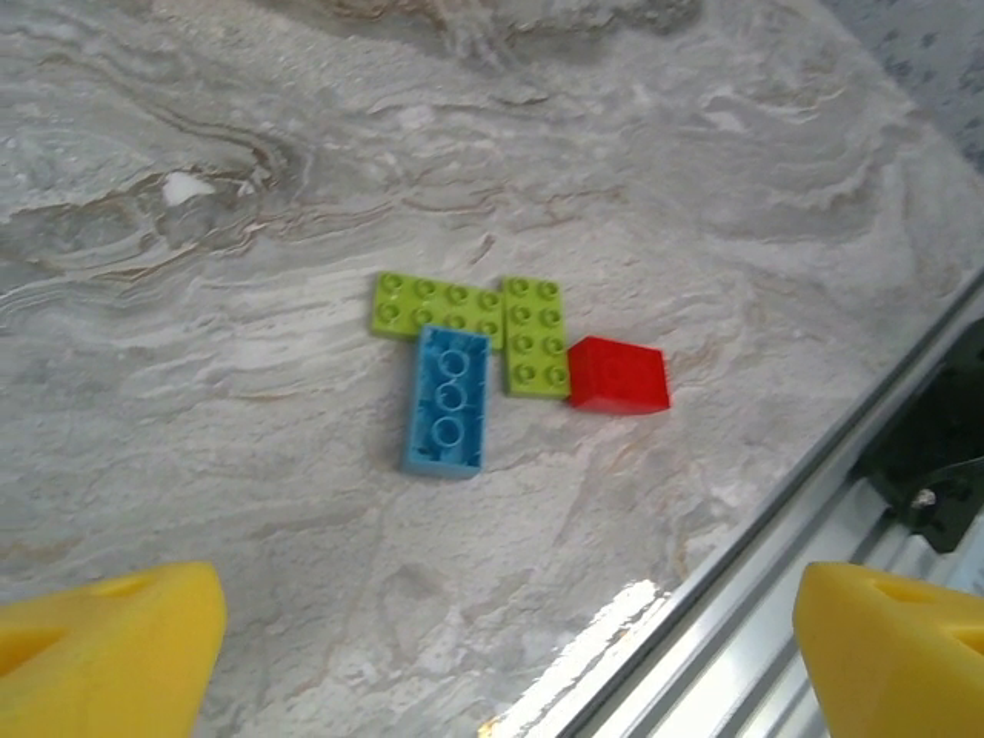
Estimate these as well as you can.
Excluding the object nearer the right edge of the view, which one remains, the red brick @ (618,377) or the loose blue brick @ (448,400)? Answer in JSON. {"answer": "the loose blue brick"}
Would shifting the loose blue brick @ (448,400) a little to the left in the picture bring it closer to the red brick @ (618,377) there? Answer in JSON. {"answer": "no"}
